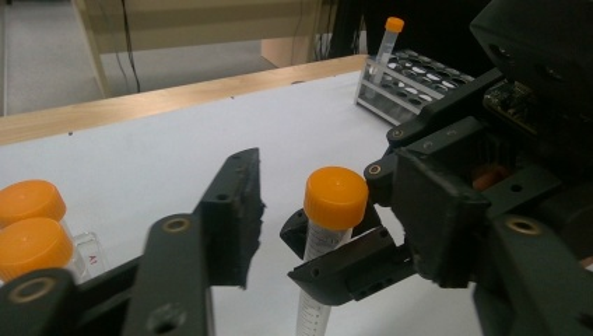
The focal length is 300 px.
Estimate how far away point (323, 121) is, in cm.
41.6
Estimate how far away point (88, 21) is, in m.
1.220
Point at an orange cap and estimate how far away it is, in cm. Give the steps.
Location: (336, 192)
Opposite edges: (330, 229), (340, 168)
Span in the image = √((340 - 330)² + (229 - 168)²) = 62 px
True span ≈ 2.1 cm
Depth = focal length · true span / span in the image = 300 · 2.1 / 62 = 10.2 cm
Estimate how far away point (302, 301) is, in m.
0.125
